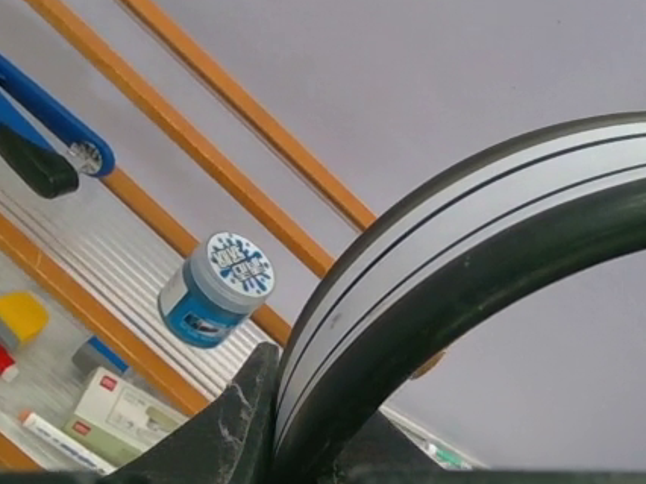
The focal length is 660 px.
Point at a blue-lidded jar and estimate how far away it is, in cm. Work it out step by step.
Location: (216, 292)
Endpoints: (172, 333), (258, 247)
Size in pixels = sqrt((258 - 172)**2 + (333 - 247)**2) = 122 px
True size ~ 9.1 cm
Distance from the camera = focal length * true size / size in pixels = 660 * 9.1 / 122 = 49.2 cm
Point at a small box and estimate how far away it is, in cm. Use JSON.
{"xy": [125, 413], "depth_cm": 54.5}
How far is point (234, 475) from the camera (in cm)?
7.4
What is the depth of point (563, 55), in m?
0.56
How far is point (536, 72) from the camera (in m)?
0.57
